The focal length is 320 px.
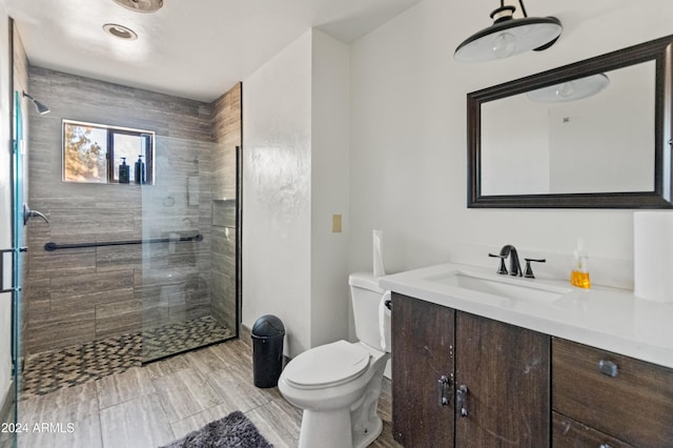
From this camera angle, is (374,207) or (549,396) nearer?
(549,396)

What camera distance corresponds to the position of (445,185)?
1839mm

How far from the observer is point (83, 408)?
2.00 m

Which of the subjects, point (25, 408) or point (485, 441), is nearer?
point (485, 441)

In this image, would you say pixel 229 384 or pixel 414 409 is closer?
pixel 414 409

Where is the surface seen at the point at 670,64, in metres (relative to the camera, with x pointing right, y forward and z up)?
(1.19, 1.14, 0.57)

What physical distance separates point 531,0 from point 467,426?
1842 millimetres

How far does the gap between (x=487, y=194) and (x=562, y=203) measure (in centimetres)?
34

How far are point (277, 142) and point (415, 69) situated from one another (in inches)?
46.1

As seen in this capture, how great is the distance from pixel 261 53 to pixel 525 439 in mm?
2783

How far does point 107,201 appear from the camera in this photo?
3.03 meters

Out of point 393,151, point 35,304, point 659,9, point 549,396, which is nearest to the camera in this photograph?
point 549,396

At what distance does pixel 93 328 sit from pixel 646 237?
12.9 feet

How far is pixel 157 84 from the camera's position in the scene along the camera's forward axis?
3.10m

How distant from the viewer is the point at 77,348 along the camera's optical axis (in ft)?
9.36

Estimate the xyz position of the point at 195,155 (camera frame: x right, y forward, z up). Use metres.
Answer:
(-1.42, 3.21, 0.69)

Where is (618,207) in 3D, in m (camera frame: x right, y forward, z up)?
(1.10, 1.24, 0.06)

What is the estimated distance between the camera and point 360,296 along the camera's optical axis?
1929mm

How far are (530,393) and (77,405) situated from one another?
2550 mm

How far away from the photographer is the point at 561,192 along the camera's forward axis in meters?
1.39

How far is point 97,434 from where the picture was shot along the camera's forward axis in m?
1.76

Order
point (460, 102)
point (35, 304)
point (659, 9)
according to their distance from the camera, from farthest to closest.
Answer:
point (35, 304) → point (460, 102) → point (659, 9)

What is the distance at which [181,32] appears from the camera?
2.18 m
